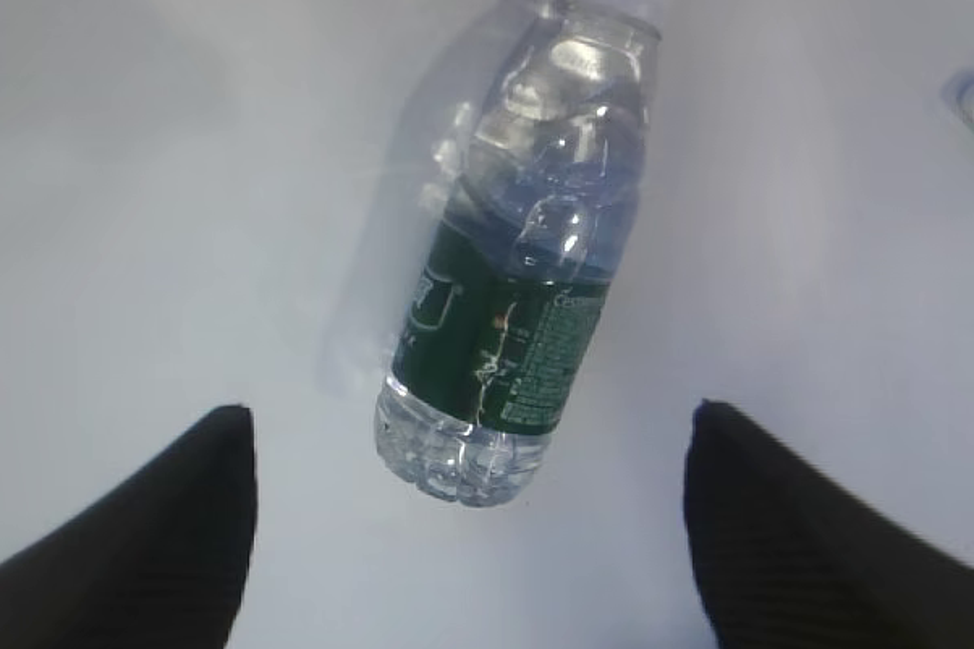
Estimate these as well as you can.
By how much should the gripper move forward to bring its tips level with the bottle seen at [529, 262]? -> 119 millimeters
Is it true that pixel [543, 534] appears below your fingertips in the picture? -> yes
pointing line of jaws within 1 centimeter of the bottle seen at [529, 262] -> no
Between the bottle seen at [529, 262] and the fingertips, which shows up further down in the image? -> the fingertips
